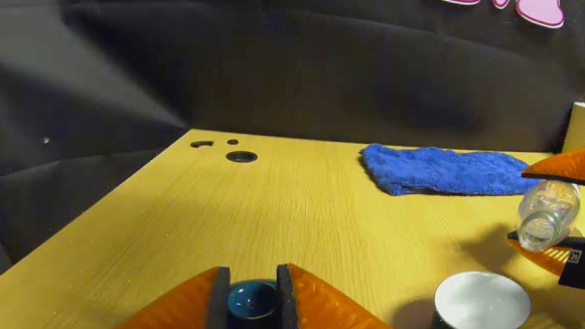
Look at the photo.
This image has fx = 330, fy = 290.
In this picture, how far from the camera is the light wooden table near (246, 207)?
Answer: 39.8 cm
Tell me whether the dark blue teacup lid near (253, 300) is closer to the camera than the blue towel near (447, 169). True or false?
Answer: true
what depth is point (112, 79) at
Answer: 54.0 cm
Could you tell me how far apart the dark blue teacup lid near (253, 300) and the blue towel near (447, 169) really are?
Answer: 47.1 cm
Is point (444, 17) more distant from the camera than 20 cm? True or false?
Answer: true
